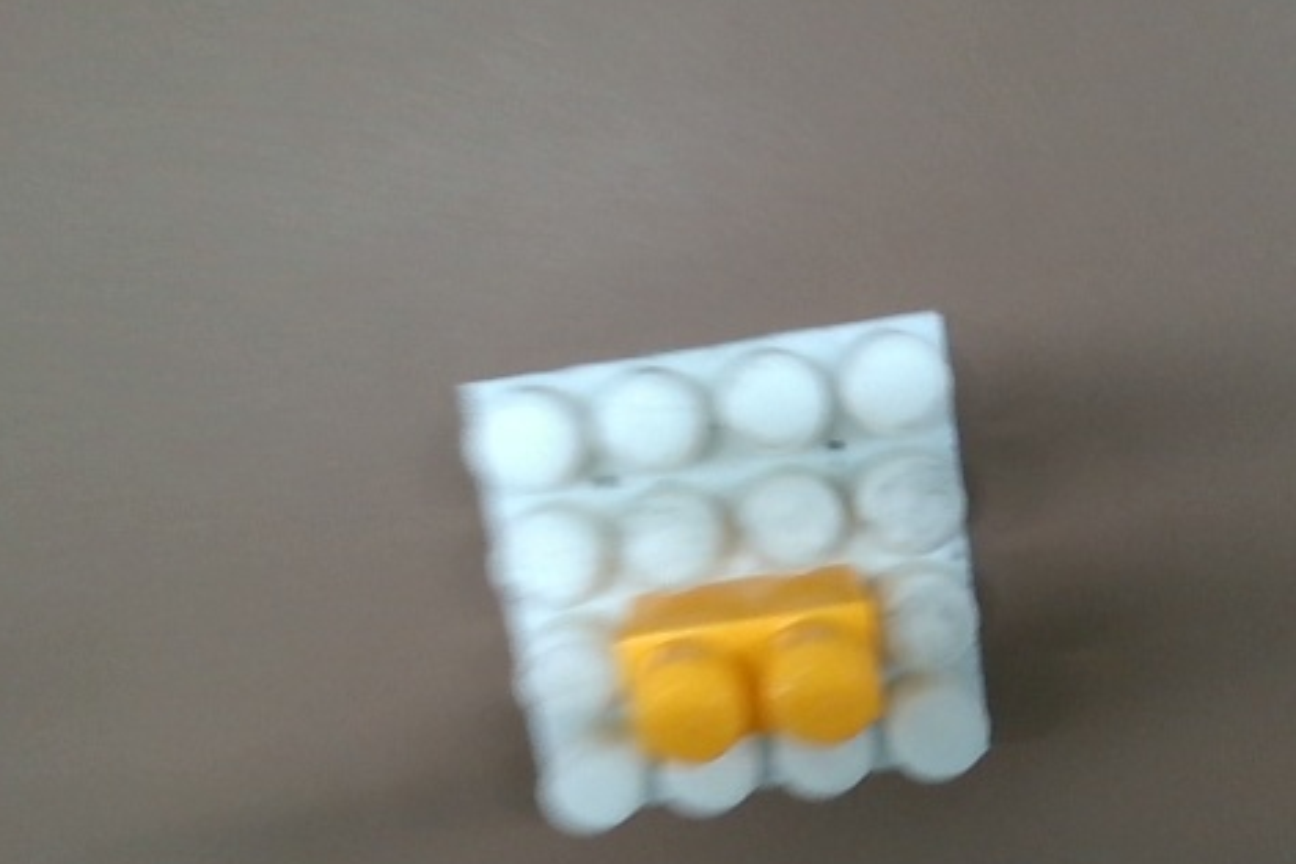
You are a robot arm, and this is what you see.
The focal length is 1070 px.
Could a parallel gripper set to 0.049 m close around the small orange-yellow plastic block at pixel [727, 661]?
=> Yes.
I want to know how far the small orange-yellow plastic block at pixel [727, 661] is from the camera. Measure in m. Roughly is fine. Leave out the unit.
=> 0.25
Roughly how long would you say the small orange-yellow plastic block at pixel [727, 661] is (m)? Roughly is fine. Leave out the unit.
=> 0.06
